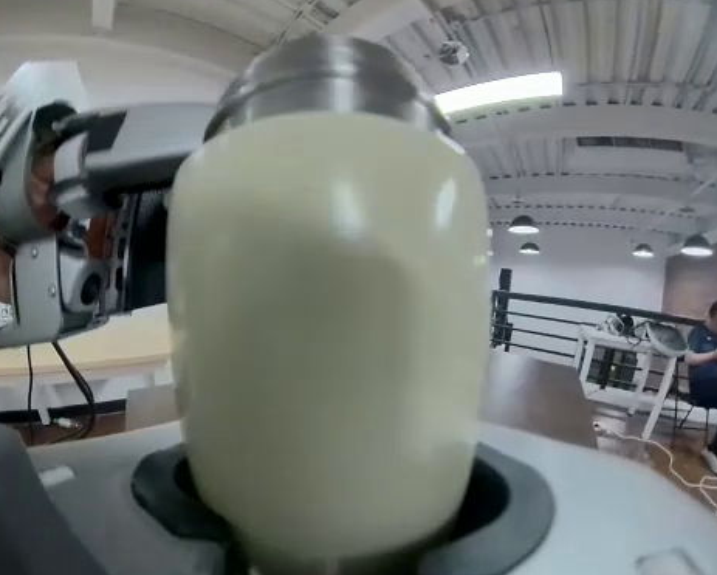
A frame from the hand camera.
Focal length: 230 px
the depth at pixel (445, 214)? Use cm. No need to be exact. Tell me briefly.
Measured from the camera, pixel (445, 214) is 5 cm away.
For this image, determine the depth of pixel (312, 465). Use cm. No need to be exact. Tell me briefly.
In camera coordinates, pixel (312, 465) has a depth of 4 cm.
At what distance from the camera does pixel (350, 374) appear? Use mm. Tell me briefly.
The range from the camera to pixel (350, 374) is 40 mm.
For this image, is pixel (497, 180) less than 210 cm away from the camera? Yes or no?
No.
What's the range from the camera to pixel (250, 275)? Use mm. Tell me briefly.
From where the picture was taken, pixel (250, 275) is about 40 mm away.
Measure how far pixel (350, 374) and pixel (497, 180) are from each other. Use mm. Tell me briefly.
The distance separating pixel (350, 374) and pixel (497, 180) is roughly 4661 mm.
